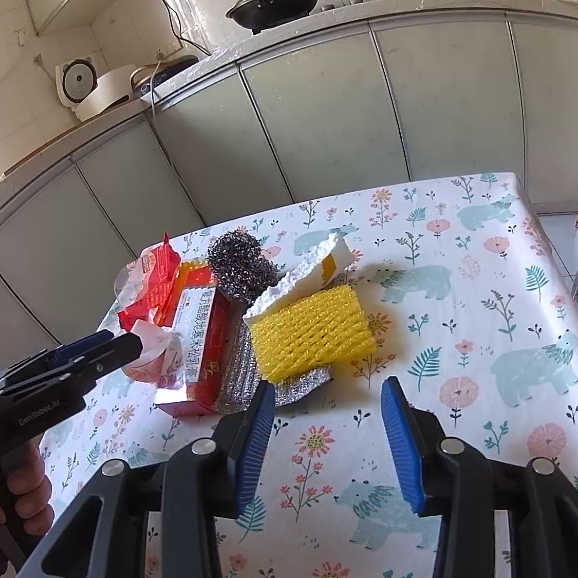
the yellow sponge camera depth = 20 cm
the yellow sponge length = 8 cm
